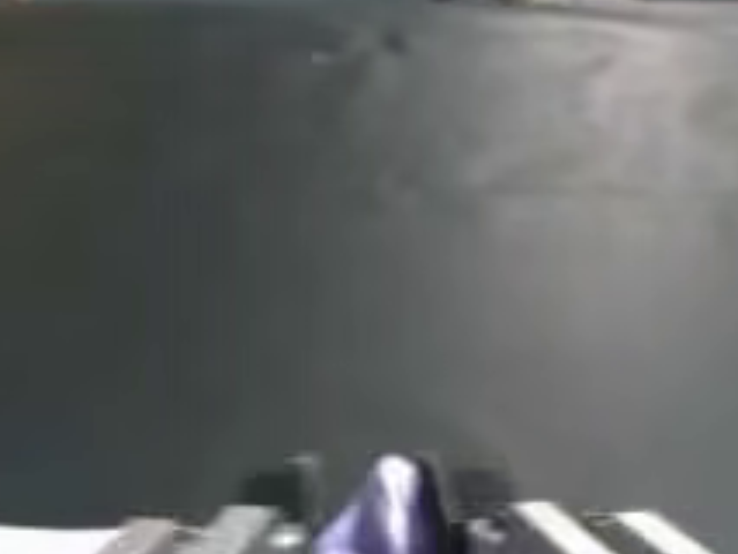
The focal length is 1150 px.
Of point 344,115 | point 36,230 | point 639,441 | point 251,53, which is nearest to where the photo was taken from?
point 639,441

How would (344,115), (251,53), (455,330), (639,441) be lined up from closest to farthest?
(639,441) < (455,330) < (344,115) < (251,53)

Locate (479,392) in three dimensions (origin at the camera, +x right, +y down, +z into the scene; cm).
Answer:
(2.9, 3.1, 31.0)

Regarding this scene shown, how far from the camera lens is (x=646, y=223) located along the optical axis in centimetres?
37.8

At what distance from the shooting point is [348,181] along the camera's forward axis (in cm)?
40.5

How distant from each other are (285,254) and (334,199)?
37 mm

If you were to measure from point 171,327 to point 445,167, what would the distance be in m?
0.124

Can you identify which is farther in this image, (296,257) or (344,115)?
(344,115)

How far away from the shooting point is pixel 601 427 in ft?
0.981

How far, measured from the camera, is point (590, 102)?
1.475 feet

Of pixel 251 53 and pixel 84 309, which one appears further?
pixel 251 53

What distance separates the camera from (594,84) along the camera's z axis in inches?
18.15

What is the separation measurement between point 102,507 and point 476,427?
97 millimetres

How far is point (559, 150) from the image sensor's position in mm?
419

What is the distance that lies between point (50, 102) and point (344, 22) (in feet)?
0.459

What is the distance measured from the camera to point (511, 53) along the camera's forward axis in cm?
48.9

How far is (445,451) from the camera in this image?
0.293 metres

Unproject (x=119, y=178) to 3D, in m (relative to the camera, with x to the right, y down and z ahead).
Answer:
(-0.092, -0.036, 0.414)

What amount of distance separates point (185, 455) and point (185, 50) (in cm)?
26.1

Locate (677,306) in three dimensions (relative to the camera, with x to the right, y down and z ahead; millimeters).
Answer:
(90, 8, 340)

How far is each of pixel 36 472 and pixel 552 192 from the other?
0.197m

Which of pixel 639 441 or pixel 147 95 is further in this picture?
pixel 147 95

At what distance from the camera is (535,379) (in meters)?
0.315
